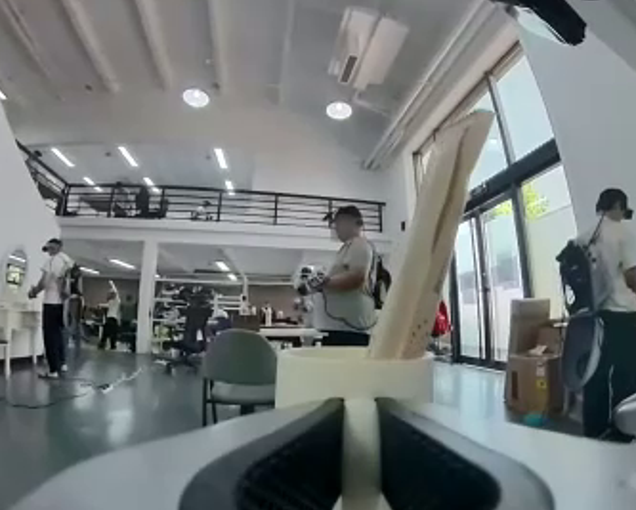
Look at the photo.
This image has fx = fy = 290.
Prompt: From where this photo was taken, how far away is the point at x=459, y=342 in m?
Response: 4.24 m

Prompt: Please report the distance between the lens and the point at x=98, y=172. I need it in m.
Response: 7.21 m

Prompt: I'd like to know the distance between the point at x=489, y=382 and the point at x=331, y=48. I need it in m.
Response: 6.38 m

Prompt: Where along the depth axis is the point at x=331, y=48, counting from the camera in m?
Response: 5.09 m

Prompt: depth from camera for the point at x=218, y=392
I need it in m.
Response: 1.49 m

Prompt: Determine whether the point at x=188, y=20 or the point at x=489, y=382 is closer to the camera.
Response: the point at x=489, y=382

